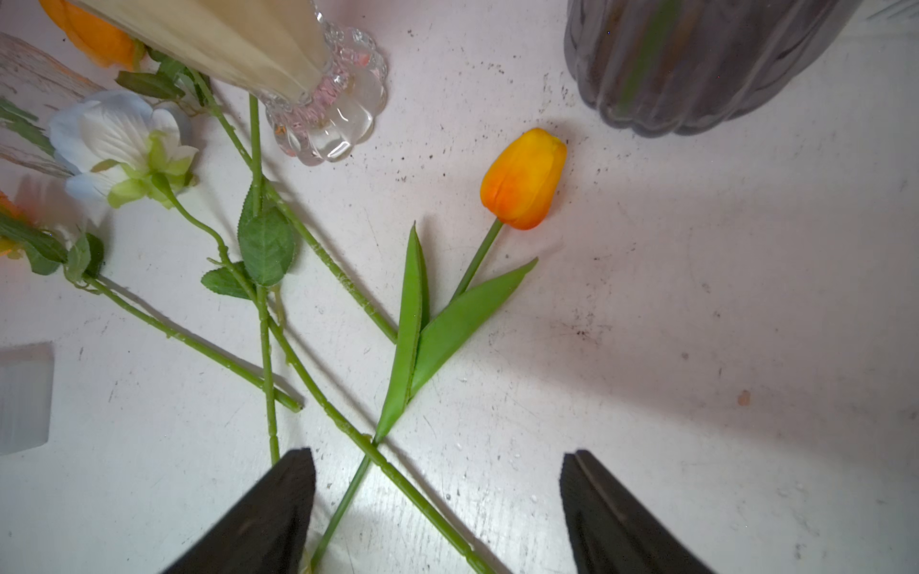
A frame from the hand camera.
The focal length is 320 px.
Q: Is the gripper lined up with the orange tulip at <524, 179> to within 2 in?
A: No
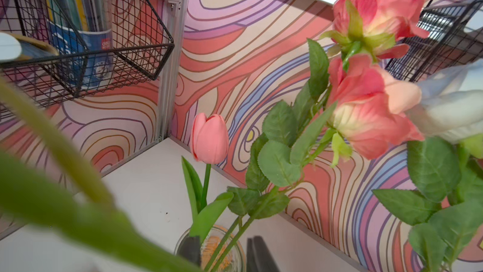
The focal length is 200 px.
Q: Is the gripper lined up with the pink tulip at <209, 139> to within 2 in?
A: Yes
